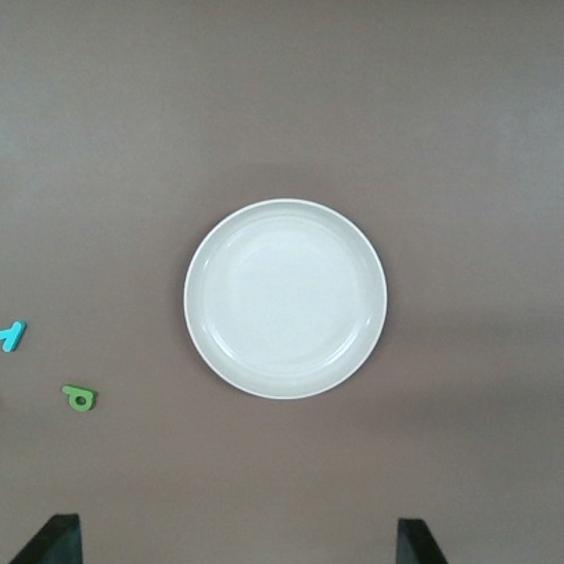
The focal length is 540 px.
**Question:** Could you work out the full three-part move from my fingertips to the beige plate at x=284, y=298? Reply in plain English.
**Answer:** I'd say 2.0 cm right, 5.2 cm up and 38.7 cm forward.

